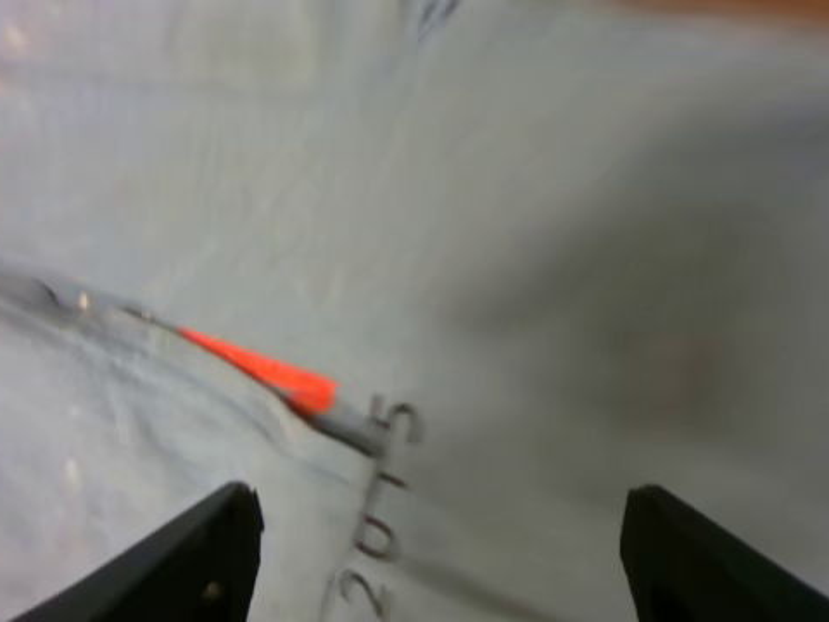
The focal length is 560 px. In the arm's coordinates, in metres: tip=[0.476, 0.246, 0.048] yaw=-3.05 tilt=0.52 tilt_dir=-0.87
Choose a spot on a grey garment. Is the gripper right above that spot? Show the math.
Grey garment: at (75, 424)
Spot straight below the gripper: (497, 451)
Error right in the image ≈ -0.144 m
Error up in the image ≈ -0.005 m (as if seen from straight overhead; perspective puts the point's pixel above the landing spot)
Image right, in the arm's axes = (cos(yaw), sin(yaw)) = (cos(-3.05), sin(-3.05)) = (-0.996, -0.091)
Image up, in the arm's axes = (-sin(yaw), cos(yaw)) = (0.091, -0.996)
Move = error right * image right + error up * image up = -0.144 * (-0.996, -0.091) + (-0.005) * (0.091, -0.996) = (0.143, 0.018) m
New position = tip + move = (0.476, 0.246) + (0.143, 0.018) = (0.619, 0.264) m
Length of the move = sqrt(0.143^2 + 0.018^2) = 0.144 m
Lined up (within 0.02 m)? 0.144 >= 0.02, so no
